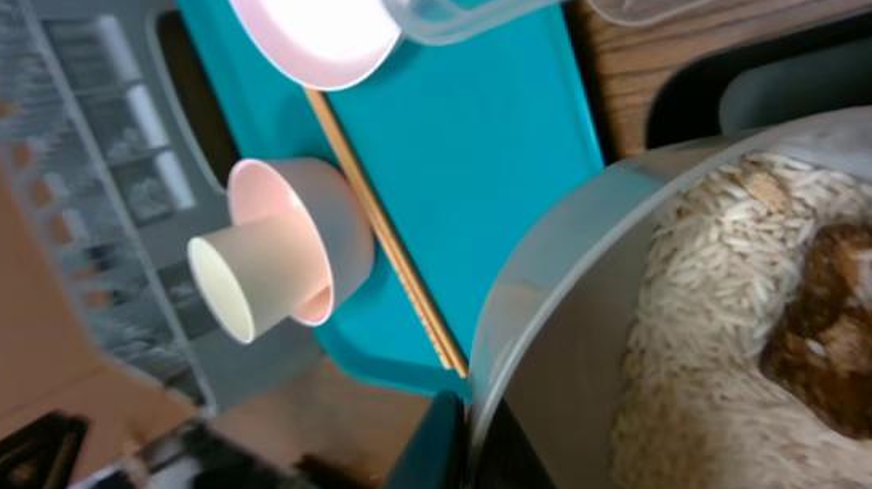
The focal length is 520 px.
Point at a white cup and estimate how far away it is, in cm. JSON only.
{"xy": [260, 269], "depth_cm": 31.6}
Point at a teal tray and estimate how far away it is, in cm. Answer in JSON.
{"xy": [466, 120], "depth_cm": 26.5}
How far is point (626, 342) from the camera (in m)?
0.122
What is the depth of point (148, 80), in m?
0.394
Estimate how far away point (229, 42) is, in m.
0.386
